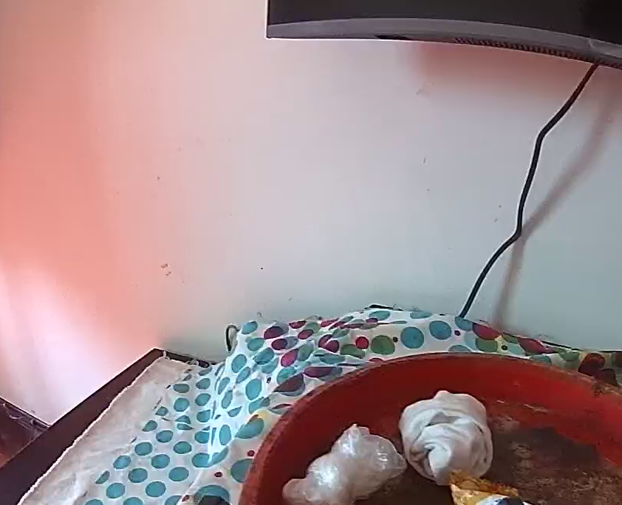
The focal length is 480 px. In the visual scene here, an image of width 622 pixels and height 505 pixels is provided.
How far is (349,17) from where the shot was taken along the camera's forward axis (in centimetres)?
39.1

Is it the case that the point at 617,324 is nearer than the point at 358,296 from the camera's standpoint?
Yes

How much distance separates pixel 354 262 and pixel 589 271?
10.51 inches

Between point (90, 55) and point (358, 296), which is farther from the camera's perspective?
point (90, 55)

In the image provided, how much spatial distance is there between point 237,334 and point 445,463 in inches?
16.05

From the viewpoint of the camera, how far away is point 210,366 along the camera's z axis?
67.6cm

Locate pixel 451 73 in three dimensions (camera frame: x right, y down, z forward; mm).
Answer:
(137, -194, 458)

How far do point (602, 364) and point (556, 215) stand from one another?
159 mm

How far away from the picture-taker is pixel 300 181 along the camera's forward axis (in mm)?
566

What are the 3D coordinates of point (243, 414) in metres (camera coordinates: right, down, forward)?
(-0.074, 0.168, 0.479)

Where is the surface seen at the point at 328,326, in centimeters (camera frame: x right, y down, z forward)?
(2.0, 8.6, 54.4)

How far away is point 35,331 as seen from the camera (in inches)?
37.02

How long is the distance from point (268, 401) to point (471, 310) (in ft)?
0.868

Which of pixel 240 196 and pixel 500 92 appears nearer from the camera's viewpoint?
pixel 500 92

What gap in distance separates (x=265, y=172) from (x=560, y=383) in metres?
0.409

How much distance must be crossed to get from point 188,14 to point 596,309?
2.024ft

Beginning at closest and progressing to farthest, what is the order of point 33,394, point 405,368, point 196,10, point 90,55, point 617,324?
1. point 405,368
2. point 617,324
3. point 196,10
4. point 90,55
5. point 33,394

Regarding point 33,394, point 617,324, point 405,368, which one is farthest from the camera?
point 33,394

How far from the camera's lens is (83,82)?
68.1 cm

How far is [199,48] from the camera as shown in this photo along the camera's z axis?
0.577 metres

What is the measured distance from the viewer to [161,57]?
1.989 ft

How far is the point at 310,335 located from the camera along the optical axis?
1.790 feet

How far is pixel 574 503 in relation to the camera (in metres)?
0.246
